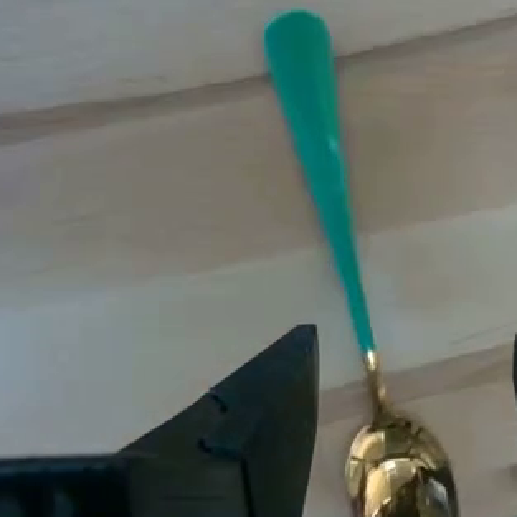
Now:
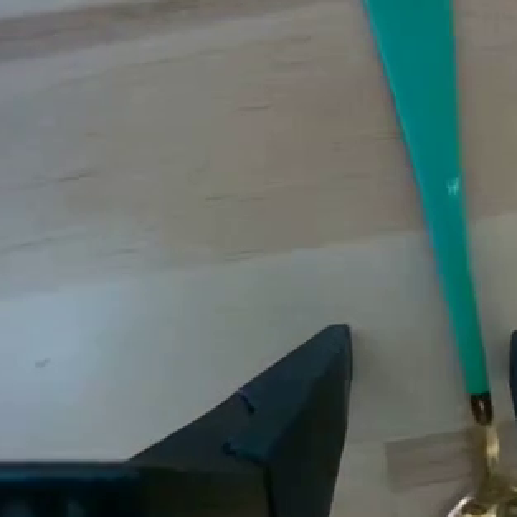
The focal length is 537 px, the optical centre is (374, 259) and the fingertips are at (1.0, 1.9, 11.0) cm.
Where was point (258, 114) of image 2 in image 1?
[205, 172]
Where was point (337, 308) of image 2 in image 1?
[270, 303]
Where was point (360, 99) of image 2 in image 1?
[276, 160]
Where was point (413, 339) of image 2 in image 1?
[326, 320]
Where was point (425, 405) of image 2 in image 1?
[335, 364]
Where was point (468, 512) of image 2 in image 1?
[366, 433]
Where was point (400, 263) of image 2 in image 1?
[309, 269]
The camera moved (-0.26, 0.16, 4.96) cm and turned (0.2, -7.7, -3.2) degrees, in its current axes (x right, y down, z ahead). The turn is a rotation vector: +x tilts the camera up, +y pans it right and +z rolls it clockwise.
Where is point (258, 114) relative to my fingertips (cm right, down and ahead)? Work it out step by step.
Same point in image 1: (205, 172)
Lens distortion: small
Without the rotation = (205, 172) rotated by (-0.2, 7.7, 3.2) degrees = (286, 170)
Parallax in y = 170 - 114 = 56 px
Pixels from centre = 170 - 259 = -89 px
Depth = (focal length * move down - pixels from centre * move ahead) / parallax = (537 * 0.16 - (-89) * 4.96) / 56 = (85.92 - (-441.44)) / 56 = 527.36 / 56 = 9.4 cm
Right of the camera = (x - centre x) * depth / focal length = (258 - 374) * 9.4 / 537 = -2.0 cm
Down from the camera = (y - centre y) * depth / focal length = (114 - 259) * 9.4 / 537 = -2.5 cm
Offset = (right, down, depth) - fingertips = (-2.0, -2.5, 9.4) - (1.0, 1.9, 11.0) = (-3.0, -4.4, -1.6) cm
Is that point where the fingertips would close? no
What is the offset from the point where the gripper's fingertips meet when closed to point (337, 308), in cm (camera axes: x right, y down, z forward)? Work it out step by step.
Same point in image 1: (270, 303)
Lens distortion: small, but the shift is too small to rely on once the turn is undone
Depth by eye ~ 10.2 cm
Right of the camera = (x - centre x) * depth / focal length = (337 - 374) * 10.2 / 537 = -0.7 cm
Down from the camera = (y - centre y) * depth / focal length = (308 - 259) * 10.2 / 537 = 0.9 cm
Offset = (right, down, depth) - fingertips = (-0.7, 0.9, 10.2) - (1.0, 1.9, 11.0) = (-1.7, -1.0, -0.8) cm
Is that point where the fingertips would close? maybe
